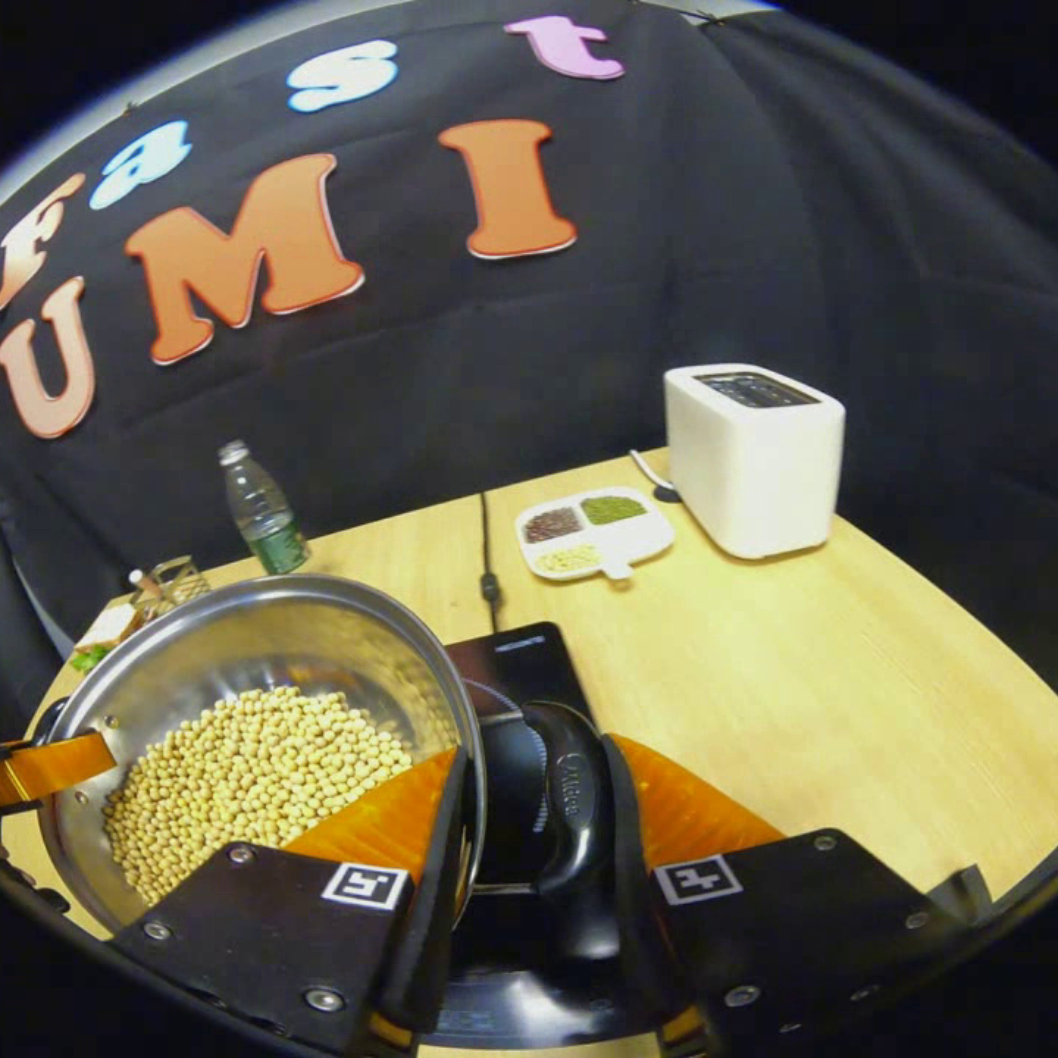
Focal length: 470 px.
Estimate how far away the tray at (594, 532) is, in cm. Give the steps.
Physical size ≈ 15.6 cm
Opposite edges: (522, 553), (666, 521)
Apparent size = √((666 − 522)² + (553 − 521)²) = 148 px
Depth = focal length × physical size ÷ apparent size = 470 × 15.6 ÷ 148 = 49.5 cm
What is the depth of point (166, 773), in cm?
18.1
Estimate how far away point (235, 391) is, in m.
0.605
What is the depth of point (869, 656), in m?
0.275
